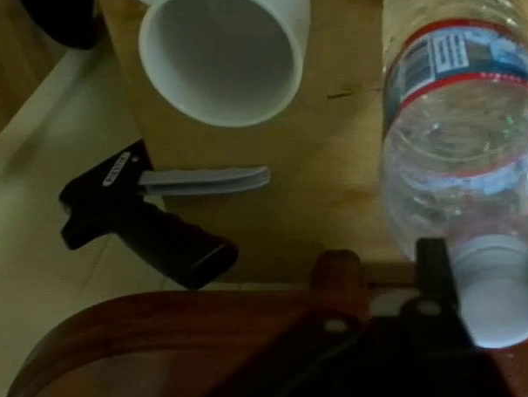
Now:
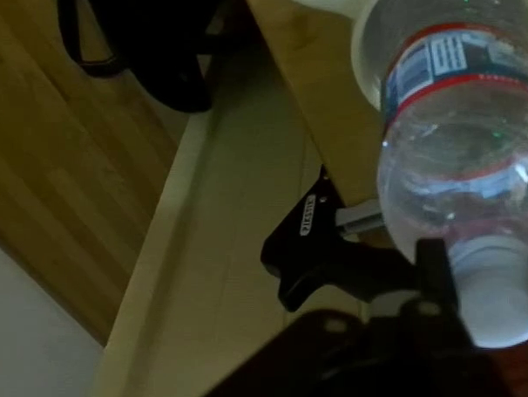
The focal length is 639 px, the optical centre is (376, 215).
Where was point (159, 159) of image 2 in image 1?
[36, 83]
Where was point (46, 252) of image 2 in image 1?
out of view
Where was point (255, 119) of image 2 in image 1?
hidden
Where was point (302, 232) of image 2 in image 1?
[105, 182]
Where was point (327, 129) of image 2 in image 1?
[145, 97]
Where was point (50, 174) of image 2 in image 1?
out of view
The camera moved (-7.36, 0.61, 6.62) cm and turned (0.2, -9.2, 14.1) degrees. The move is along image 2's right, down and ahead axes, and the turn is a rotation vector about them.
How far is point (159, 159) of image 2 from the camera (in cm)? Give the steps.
Same point in image 1: (36, 83)
Lens distortion: small
Without the rotation = (36, 83) rotated by (-0.2, 9.2, -14.1) degrees = (138, 163)
Parallax in x = 138 − 159 = -21 px
Pixels from centre = 138 − 376 = -238 px
Depth = (focal length × move right − pixels from centre × move ahead) ÷ parallax = (639 × (-7.36) − (-238) × 6.62) ÷ (-21) = (-4703.04 − (-1575.56)) ÷ (-21) = -3127.48 ÷ (-21) = 148.9 cm
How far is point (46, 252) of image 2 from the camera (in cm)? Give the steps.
Same point in image 1: out of view, so can't triangulate
Estimated depth ≈ 166.7 cm
